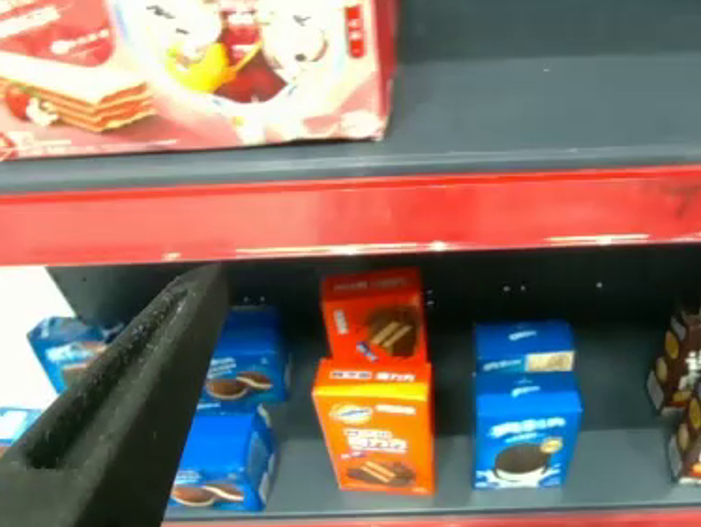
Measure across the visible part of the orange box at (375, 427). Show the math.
True size ≈ 9.9 cm
Endpoints: (323, 427), (430, 427)
Size in the image = 430 − 323 = 107 px
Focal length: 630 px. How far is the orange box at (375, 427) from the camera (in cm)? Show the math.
Depth = focal length × true size / size in the image = 630 × 9.9 / 107 = 58.3 cm
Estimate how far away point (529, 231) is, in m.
0.339
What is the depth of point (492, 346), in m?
0.609
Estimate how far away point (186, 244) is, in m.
0.347
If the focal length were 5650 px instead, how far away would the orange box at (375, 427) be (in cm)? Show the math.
Depth = focal length × true size / size in the image = 5650 × 9.9 / 107 = 522.8 cm
